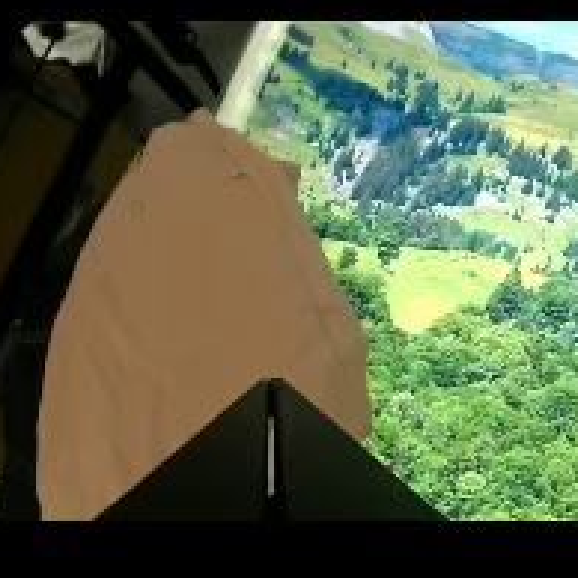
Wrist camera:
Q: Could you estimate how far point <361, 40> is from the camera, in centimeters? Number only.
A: 67.9
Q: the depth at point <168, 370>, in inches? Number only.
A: 21.4
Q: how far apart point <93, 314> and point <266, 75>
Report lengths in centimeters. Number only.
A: 29.4
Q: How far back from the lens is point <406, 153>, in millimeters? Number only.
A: 621
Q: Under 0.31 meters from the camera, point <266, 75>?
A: No
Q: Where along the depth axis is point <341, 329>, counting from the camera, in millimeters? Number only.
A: 514
